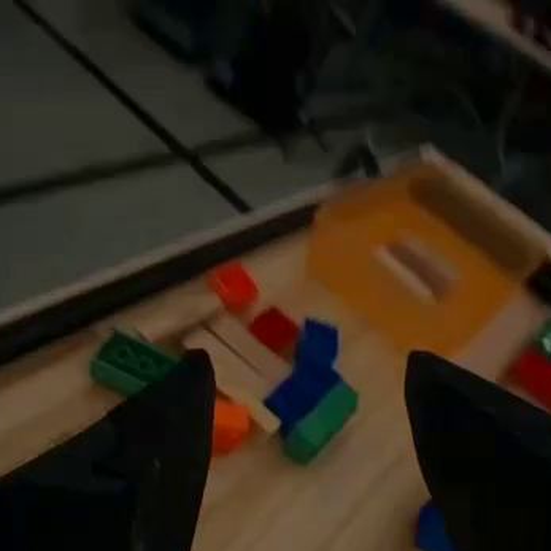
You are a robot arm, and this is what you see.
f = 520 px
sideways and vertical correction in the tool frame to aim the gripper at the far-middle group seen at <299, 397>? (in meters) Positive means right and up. 0.010, -0.147
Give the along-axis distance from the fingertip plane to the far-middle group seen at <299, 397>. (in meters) 0.231
